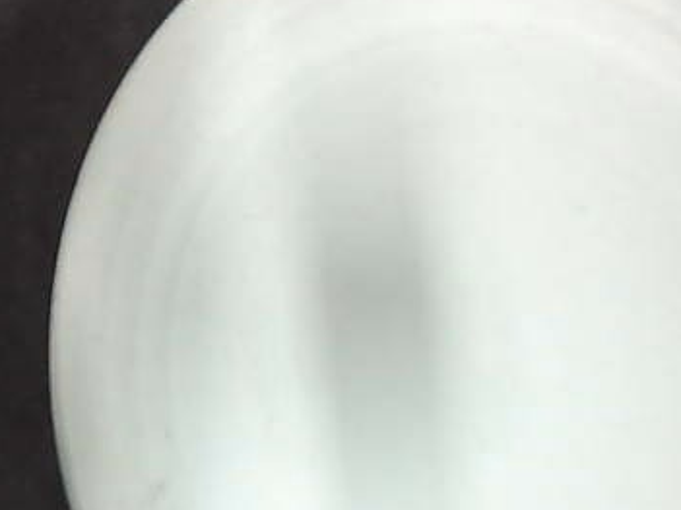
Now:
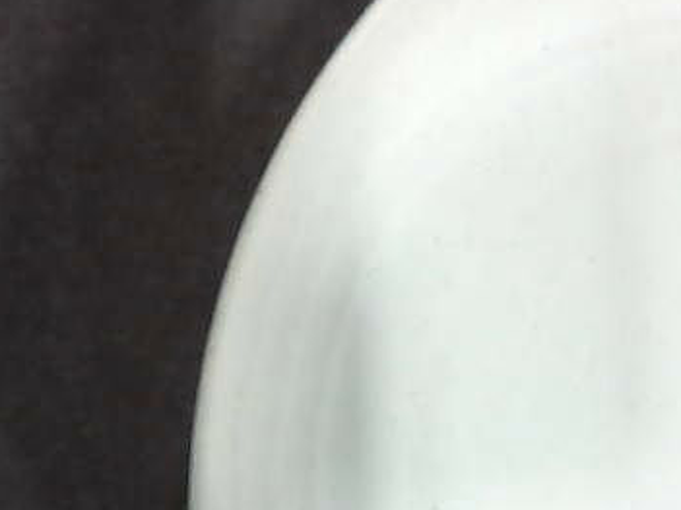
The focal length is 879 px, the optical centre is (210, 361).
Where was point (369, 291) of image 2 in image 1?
[255, 264]
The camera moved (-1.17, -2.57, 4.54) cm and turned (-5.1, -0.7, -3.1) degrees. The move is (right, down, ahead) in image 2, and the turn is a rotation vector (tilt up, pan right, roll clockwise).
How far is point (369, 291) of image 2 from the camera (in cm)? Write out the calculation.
In image 1: (255, 264)
Lens distortion: small
Without the rotation = (255, 264) rotated by (5.1, 0.7, 3.1) degrees = (274, 187)
Shift in y = 187 - 291 = -104 px
Pixels from centre = 187 - 361 = -174 px
Depth = (focal length · move down - pixels from centre · move ahead) / shift = (879 · (-2.57) - (-174) · 4.54) / (-104) = (-2259.03 - (-789.96)) / (-104) = -1469.07 / (-104) = 14.1 cm
